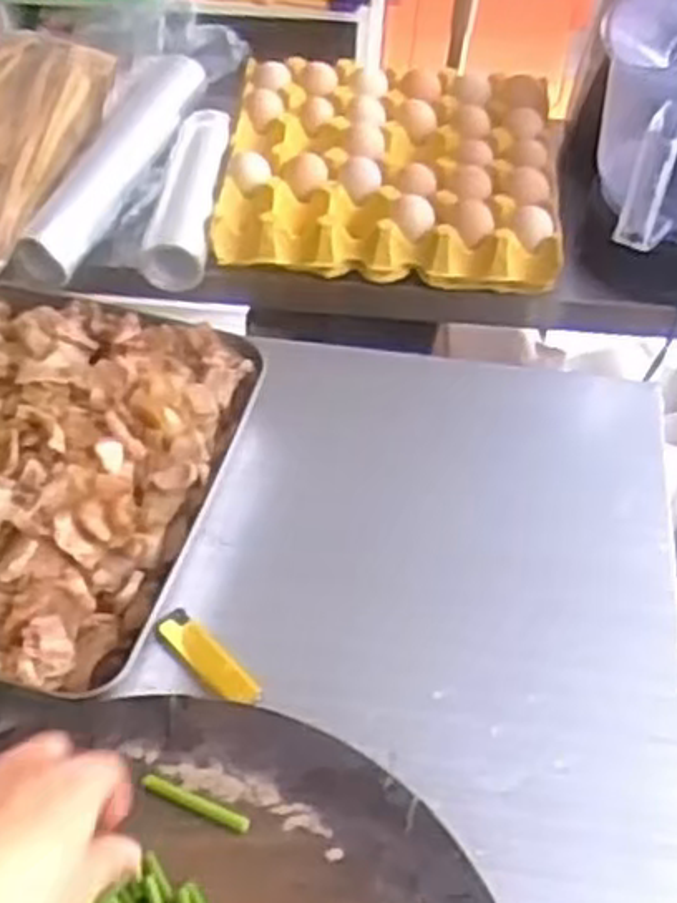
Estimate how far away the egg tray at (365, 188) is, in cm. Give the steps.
Edges: (223, 168), (558, 194)
Real size ~ 30.7 cm
Size in the image = sqrt((558 - 223)**2 + (194 - 168)**2) = 336 px
Focal length ~ 1120 px
Depth = focal length * real size / size in the image = 1120 * 30.7 / 336 = 102.3 cm
